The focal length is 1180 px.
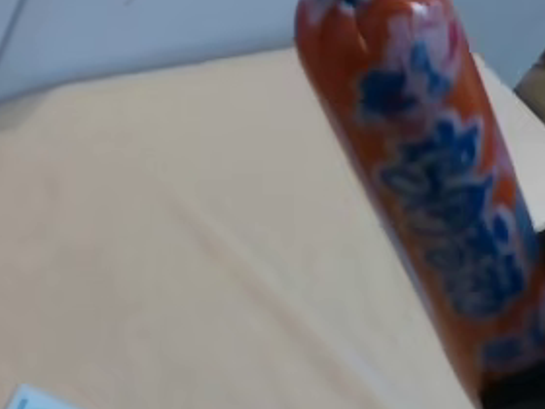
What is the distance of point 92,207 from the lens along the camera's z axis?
0.618 metres

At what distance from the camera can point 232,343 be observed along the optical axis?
1.951 ft

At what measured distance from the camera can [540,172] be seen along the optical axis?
843mm

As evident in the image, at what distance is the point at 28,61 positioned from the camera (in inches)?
25.91

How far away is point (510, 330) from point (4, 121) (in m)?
0.433

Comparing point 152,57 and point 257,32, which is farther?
point 257,32

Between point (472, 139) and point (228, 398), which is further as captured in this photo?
point (228, 398)

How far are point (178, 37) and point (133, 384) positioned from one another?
0.885ft

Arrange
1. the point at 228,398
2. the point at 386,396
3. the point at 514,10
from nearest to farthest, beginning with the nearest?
the point at 228,398, the point at 386,396, the point at 514,10

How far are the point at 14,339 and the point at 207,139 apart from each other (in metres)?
0.211

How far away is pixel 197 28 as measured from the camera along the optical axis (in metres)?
0.751

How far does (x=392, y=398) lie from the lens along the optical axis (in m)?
0.618

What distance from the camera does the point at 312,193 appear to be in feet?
2.348

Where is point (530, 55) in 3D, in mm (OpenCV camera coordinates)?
(281, -163, 1282)

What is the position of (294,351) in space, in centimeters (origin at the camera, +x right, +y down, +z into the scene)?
(1.2, 7.6, 61.0)

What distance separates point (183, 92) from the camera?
729 millimetres

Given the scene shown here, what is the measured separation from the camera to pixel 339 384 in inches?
23.94

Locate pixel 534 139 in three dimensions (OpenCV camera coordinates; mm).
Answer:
(194, -48, 872)

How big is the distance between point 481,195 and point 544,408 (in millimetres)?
50

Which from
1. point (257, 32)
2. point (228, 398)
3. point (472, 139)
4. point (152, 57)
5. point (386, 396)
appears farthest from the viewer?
point (257, 32)

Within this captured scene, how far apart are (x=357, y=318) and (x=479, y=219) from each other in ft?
1.362

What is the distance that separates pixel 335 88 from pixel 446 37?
2.3 cm
